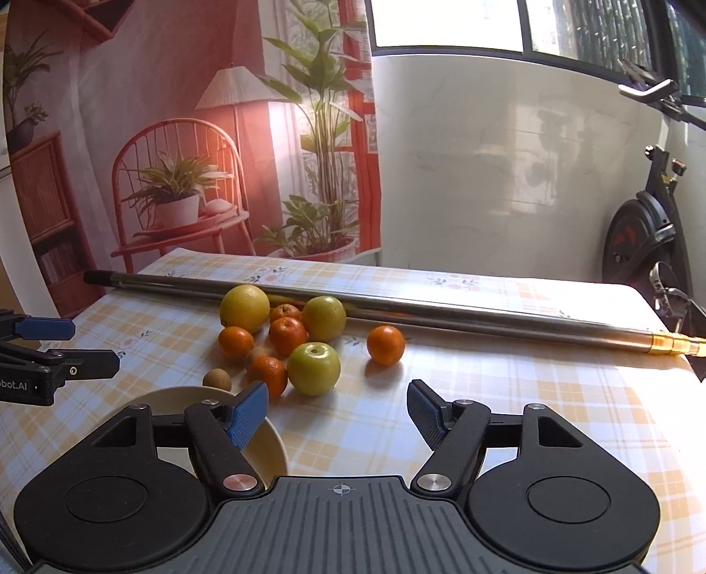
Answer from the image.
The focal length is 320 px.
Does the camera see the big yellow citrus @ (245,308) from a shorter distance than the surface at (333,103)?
yes

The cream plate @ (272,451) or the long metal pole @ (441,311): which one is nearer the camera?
That would be the cream plate.

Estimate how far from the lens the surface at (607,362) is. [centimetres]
Looks like 26.2 centimetres.

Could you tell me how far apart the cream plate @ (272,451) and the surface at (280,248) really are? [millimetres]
approx 959 millimetres

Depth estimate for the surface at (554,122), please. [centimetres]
That's 93.7 centimetres.

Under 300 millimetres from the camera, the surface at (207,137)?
no

